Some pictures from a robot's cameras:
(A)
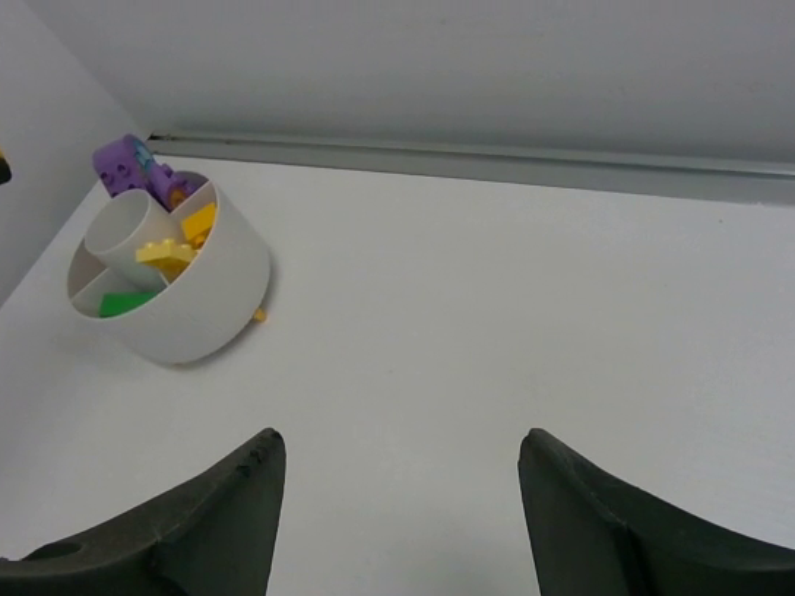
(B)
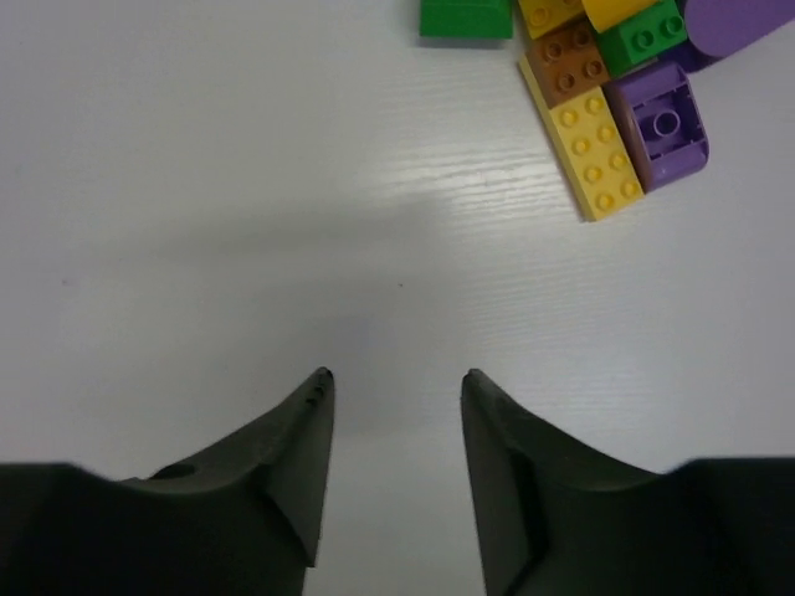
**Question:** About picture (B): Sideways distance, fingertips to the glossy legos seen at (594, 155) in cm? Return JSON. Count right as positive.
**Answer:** {"right_cm": 10.4}

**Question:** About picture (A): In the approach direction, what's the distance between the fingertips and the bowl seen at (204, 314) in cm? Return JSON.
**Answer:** {"value_cm": 23.9}

